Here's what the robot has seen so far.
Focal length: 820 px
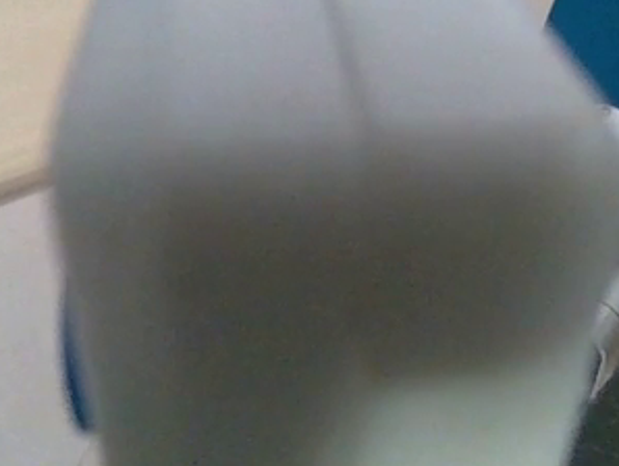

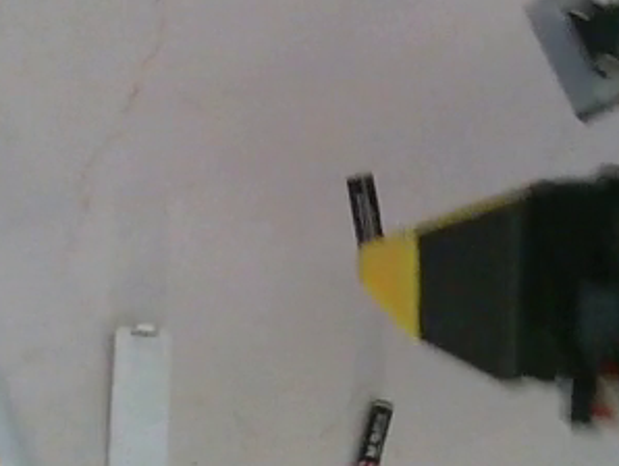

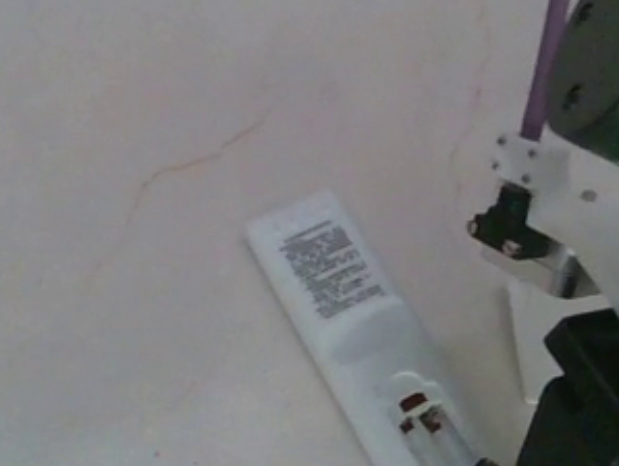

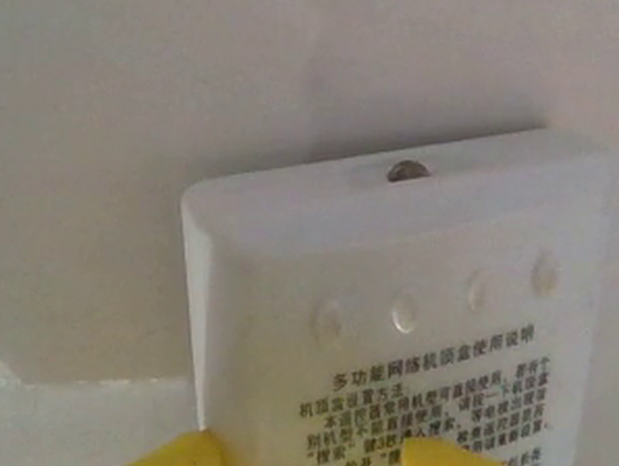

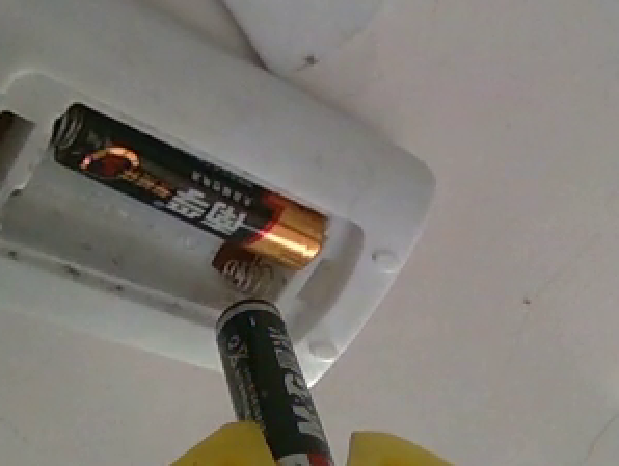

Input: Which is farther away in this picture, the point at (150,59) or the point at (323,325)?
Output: The point at (323,325)
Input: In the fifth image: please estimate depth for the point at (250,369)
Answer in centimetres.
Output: 10.6 centimeters
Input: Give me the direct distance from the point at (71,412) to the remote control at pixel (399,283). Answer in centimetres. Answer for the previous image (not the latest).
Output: 4.9 centimeters
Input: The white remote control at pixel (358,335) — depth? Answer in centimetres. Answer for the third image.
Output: 36.3 centimeters
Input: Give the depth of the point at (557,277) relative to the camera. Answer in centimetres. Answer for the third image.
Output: 27.8 centimeters
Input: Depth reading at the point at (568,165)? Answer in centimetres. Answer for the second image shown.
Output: 54.9 centimeters
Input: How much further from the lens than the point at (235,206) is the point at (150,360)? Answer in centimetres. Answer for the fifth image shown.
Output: 3.6 centimeters
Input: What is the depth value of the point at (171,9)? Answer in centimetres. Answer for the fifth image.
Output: 12.3 centimeters
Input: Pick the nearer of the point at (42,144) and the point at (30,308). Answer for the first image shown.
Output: The point at (30,308)
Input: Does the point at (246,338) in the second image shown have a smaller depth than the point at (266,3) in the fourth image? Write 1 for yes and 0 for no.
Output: 0
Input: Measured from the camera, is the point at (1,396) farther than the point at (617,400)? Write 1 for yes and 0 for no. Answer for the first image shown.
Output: 1
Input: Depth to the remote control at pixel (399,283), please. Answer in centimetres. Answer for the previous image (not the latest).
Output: 8.0 centimeters
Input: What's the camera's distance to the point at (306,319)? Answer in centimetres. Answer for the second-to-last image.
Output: 7.8 centimeters
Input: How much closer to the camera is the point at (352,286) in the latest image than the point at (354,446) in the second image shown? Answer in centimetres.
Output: 25.4 centimeters
